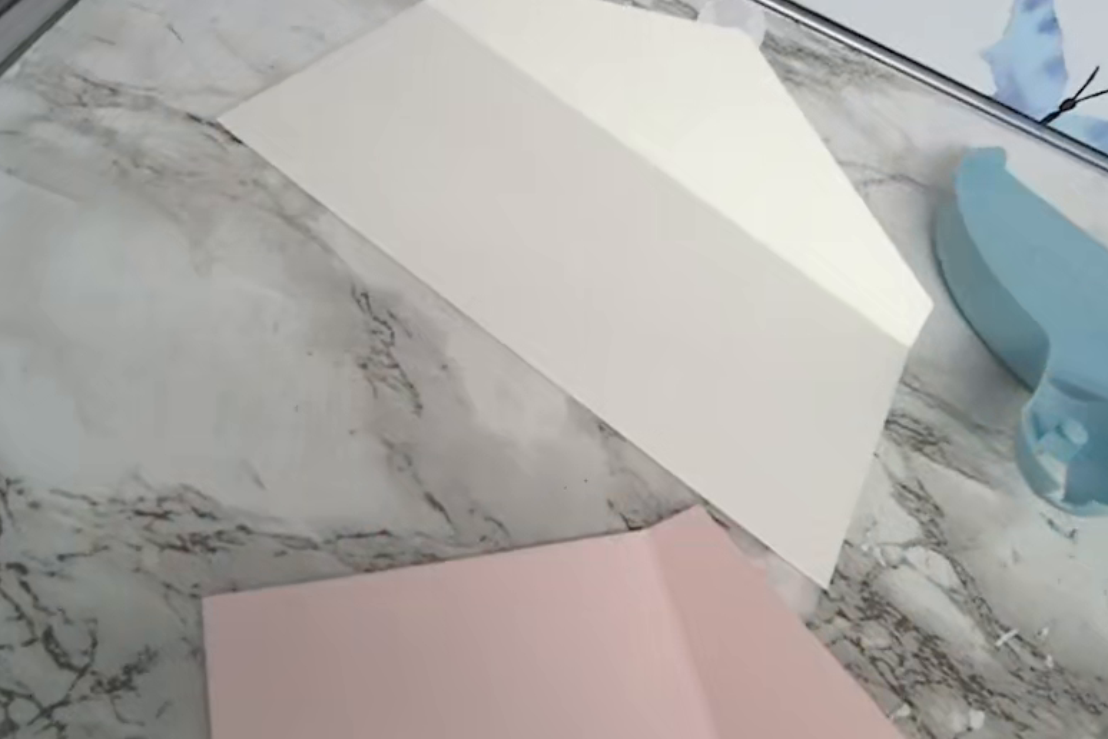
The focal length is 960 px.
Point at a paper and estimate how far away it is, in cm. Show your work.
Location: (577, 153)
Edge pixels: (396, 16), (893, 396)
Size in the image = √((893 − 396)² + (396 − 16)²) = 626 px
Real size ≈ 22.1 cm
Depth = focal length × real size / size in the image = 960 × 22.1 / 626 = 33.9 cm
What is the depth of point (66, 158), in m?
0.269
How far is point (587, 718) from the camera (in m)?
0.221
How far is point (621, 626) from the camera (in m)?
0.239
